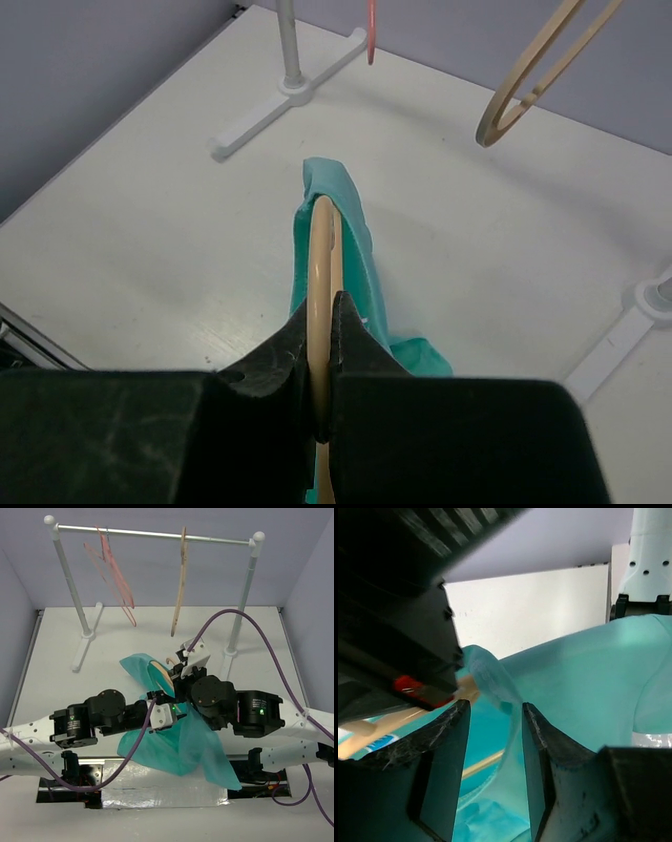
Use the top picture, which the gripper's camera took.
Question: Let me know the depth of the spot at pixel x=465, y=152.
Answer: It's about 65 centimeters away.

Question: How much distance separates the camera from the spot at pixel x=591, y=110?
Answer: 65 centimeters from the camera.

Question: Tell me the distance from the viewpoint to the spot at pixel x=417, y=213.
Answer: 60 centimeters.

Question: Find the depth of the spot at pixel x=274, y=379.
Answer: 7 centimeters or so.

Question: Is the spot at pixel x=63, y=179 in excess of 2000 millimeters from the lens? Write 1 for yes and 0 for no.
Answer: 0

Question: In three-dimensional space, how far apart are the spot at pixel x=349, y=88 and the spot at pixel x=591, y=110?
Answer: 40 centimeters

